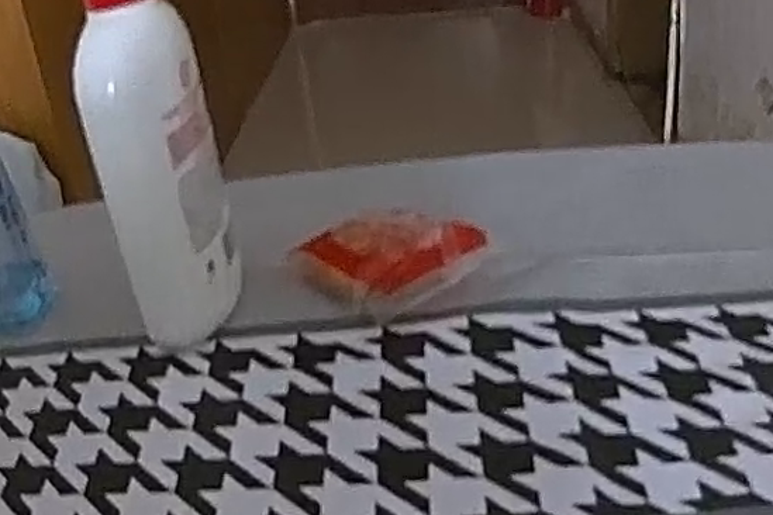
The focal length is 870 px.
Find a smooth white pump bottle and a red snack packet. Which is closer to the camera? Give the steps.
Smooth white pump bottle: pixel (141, 106), depth ≈ 31.0 cm
Red snack packet: pixel (385, 258), depth ≈ 36.6 cm
Compare the depths: 31.0 < 36.6
Closer to the camera: smooth white pump bottle
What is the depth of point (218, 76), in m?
2.428
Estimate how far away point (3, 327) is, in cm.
40.9
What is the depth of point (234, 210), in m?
0.477
